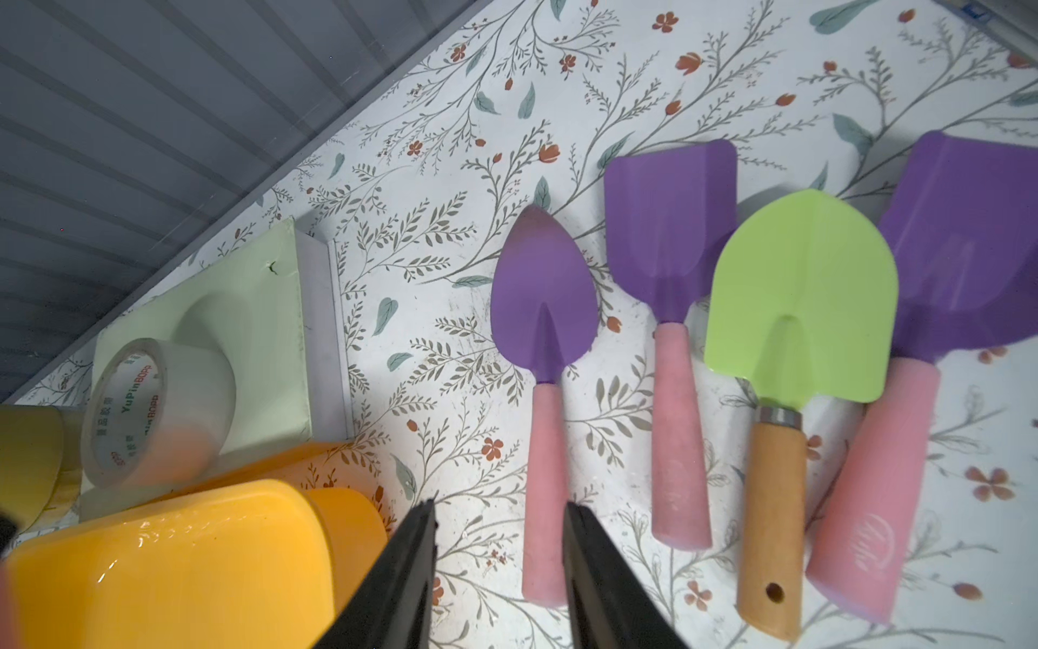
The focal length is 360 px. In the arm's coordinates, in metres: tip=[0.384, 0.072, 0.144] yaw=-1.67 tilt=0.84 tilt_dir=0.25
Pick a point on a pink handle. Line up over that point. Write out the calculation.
Pink handle: at (856, 564)
Going straight down, the gripper lands at: (588, 481)
Error right in the picture ~ 0.107 m
Error up in the picture ~ -0.022 m
Picture right, in the arm's axes = (cos(yaw), sin(yaw)) = (cos(-1.67), sin(-1.67)) = (-0.099, -0.995)
Picture up, in the arm's axes = (-sin(yaw), cos(yaw)) = (0.995, -0.099)
Move = error right * picture right + error up * picture up = 0.107 * (-0.099, -0.995) + (-0.022) * (0.995, -0.099) = (-0.032, -0.104) m
Target = tip + move = (0.384, 0.072) + (-0.032, -0.104) = (0.352, -0.032) m
Length of the move = sqrt((-0.032)**2 + (-0.104)**2) = 0.109 m
Lined up to begin with (within 0.02 m)? 0.109 >= 0.02, so no
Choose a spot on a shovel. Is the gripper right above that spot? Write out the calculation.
Shovel: at (542, 291)
Going straight down, the gripper lands at: (588, 481)
Error right in the picture ~ -0.021 m
Error up in the picture ~ 0.110 m
Picture right, in the arm's axes = (cos(yaw), sin(yaw)) = (cos(-1.67), sin(-1.67)) = (-0.099, -0.995)
Picture up, in the arm's axes = (-sin(yaw), cos(yaw)) = (0.995, -0.099)
Move = error right * picture right + error up * picture up = -0.021 * (-0.099, -0.995) + 0.110 * (0.995, -0.099) = (0.112, 0.010) m
Target = tip + move = (0.384, 0.072) + (0.112, 0.010) = (0.496, 0.082) m
Length of the move = sqrt(0.112**2 + 0.010**2) = 0.112 m
Lined up (within 0.02 m)? 0.112 >= 0.02, so no
